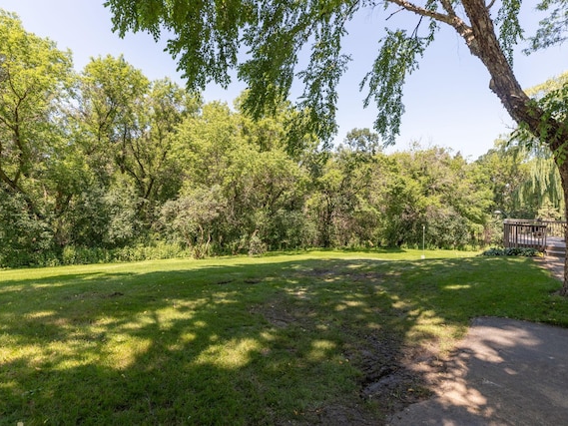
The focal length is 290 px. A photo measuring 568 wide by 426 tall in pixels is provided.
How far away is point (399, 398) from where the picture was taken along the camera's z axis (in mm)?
2777

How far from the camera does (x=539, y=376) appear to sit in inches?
120

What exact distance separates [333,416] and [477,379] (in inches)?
67.4

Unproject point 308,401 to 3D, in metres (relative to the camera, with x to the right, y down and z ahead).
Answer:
(0.23, 1.73, 2.64)

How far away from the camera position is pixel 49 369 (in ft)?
9.12

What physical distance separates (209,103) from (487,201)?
23.5 metres

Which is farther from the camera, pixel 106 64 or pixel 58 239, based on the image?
pixel 106 64

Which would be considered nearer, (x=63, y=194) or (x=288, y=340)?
(x=288, y=340)

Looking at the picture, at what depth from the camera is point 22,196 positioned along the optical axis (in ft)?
51.4

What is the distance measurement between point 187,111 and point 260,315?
23213mm

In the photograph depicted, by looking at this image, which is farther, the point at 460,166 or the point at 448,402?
the point at 460,166

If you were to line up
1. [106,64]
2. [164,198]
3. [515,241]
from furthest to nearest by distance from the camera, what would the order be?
[164,198], [106,64], [515,241]

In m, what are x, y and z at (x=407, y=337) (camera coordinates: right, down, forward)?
(1.81, 1.82, 4.17)

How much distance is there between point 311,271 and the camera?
9.18m

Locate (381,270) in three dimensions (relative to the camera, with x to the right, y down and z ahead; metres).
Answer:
(3.04, 1.80, 8.90)

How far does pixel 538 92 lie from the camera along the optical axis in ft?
66.7

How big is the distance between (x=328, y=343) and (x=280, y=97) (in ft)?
18.5

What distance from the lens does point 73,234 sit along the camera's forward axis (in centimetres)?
1741

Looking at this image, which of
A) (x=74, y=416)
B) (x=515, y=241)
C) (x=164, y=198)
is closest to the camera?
(x=74, y=416)

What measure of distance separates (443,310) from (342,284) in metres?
2.59

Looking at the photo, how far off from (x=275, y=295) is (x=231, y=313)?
4.93 feet

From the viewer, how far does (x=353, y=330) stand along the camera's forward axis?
4371mm

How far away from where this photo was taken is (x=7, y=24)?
14690mm
